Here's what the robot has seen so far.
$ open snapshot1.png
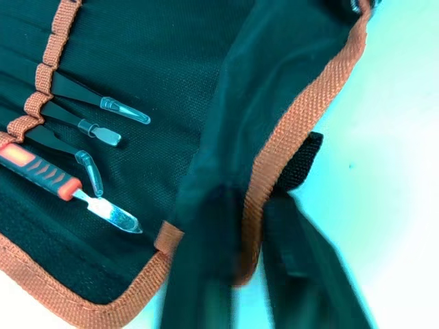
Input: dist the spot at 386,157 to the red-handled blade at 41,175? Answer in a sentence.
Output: Between the spot at 386,157 and the red-handled blade at 41,175, the distance is 13.6 cm.
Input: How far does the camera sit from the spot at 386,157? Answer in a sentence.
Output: The camera sees the spot at 386,157 at a depth of 9.2 cm.
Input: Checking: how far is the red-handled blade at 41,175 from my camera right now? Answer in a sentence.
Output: The range from the camera to the red-handled blade at 41,175 is 11.5 cm.
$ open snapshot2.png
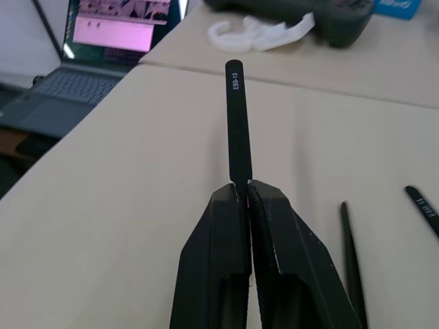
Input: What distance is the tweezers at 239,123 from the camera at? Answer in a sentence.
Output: Looking through the camera, the tweezers at 239,123 is about 10.7 cm away.
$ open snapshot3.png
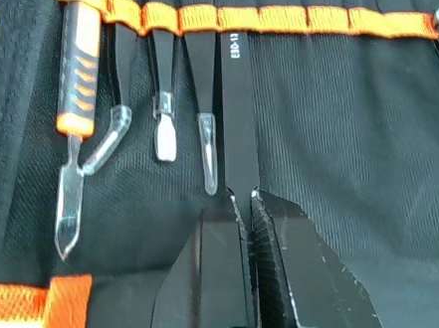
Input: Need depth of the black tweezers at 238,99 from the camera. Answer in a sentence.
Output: The distance between the lens and the black tweezers at 238,99 is 13.2 cm.
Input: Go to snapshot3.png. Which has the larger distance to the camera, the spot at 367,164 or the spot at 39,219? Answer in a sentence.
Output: Between the spot at 367,164 and the spot at 39,219, the greater distance from the camera belongs to the spot at 367,164.
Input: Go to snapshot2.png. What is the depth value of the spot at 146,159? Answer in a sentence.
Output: The camera is separated from the spot at 146,159 by 16.1 cm.
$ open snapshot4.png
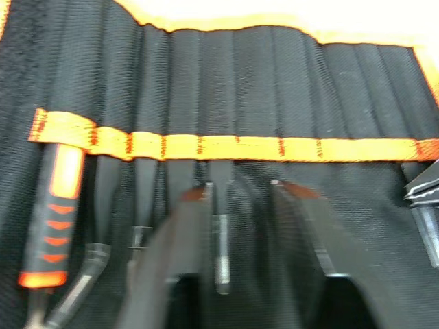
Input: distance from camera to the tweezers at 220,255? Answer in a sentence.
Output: Relative to the camera, the tweezers at 220,255 sits at a depth of 9.6 cm.
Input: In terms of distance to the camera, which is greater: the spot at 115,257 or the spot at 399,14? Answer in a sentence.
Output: Of the spot at 115,257 and the spot at 399,14, the camera is farther from the spot at 399,14.
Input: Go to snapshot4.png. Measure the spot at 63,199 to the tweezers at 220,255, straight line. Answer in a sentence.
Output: From the spot at 63,199 to the tweezers at 220,255 it is 5.5 cm.
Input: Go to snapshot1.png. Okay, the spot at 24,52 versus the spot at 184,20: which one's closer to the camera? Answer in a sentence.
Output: Depth-wise, of the spot at 24,52 and the spot at 184,20, the nearer is the spot at 184,20.
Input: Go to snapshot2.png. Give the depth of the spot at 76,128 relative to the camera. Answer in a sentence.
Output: Looking through the camera, the spot at 76,128 is about 18.0 cm away.
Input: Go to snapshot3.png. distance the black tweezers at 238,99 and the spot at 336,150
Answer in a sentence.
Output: The estimated distance from the spot at 336,150 to the black tweezers at 238,99 is 3.8 cm.
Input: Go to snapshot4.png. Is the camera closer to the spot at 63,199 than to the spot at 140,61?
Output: yes
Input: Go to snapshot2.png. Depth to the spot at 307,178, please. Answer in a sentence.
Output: The spot at 307,178 lies at roughly 15.1 cm from the camera.
